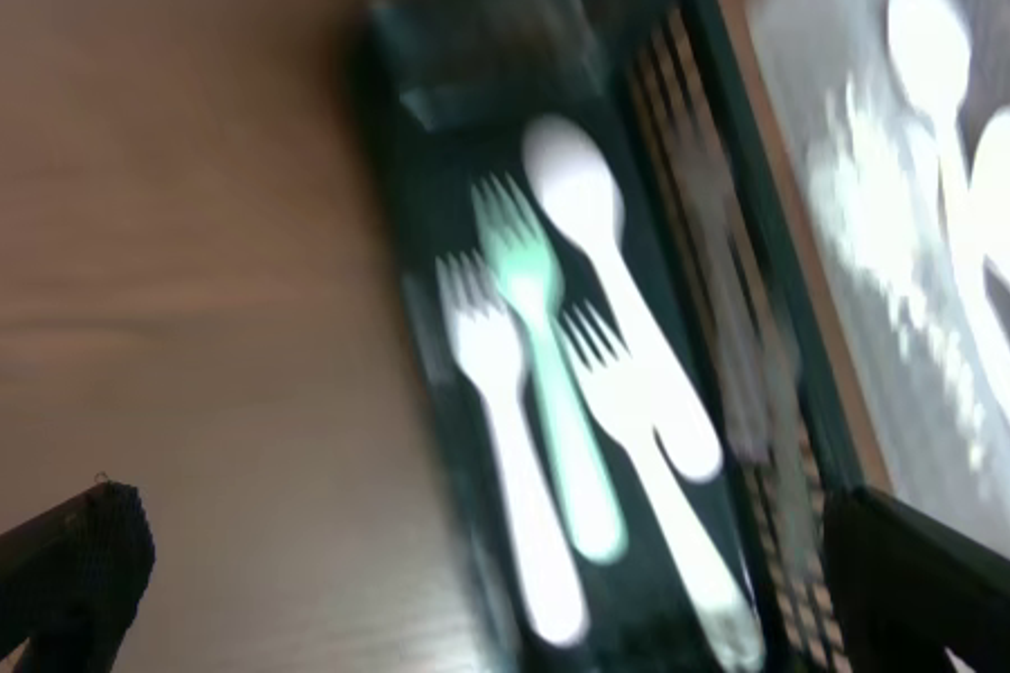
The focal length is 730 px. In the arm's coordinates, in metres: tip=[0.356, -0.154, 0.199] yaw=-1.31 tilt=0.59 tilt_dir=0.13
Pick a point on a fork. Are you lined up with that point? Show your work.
Fork: at (483, 339)
Where the gripper would land: (426, 416)
Error right in the image ~ 0.023 m
Error up in the image ~ 0.032 m
Image right, in the arm's axes = (cos(yaw), sin(yaw)) = (cos(-1.31), sin(-1.31)) = (0.258, -0.966)
Image up, in the arm's axes = (-sin(yaw), cos(yaw)) = (0.966, 0.258)
Move = error right * image right + error up * image up = 0.023 * (0.258, -0.966) + 0.032 * (0.966, 0.258) = (0.037, -0.014) m
New position = tip + move = (0.356, -0.154) + (0.037, -0.014) = (0.393, -0.168) m
Length of the move = sqrt(0.037**2 + (-0.014)**2) = 0.040 m
Lined up (within 0.02 m)? 0.040 >= 0.02, so no
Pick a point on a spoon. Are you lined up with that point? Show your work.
Spoon: at (568, 171)
Where the gripper would land: (426, 416)
Error right in the image ~ 0.059 m
Error up in the image ~ 0.104 m
Image right, in the arm's axes = (cos(yaw), sin(yaw)) = (cos(-1.31), sin(-1.31)) = (0.258, -0.966)
Image up, in the arm's axes = (-sin(yaw), cos(yaw)) = (0.966, 0.258)
Move = error right * image right + error up * image up = 0.059 * (0.258, -0.966) + 0.104 * (0.966, 0.258) = (0.116, -0.030) m
New position = tip + move = (0.356, -0.154) + (0.116, -0.030) = (0.472, -0.184) m
Length of the move = sqrt(0.116**2 + (-0.030)**2) = 0.120 m
Lined up (within 0.02 m)? 0.120 >= 0.02, so no
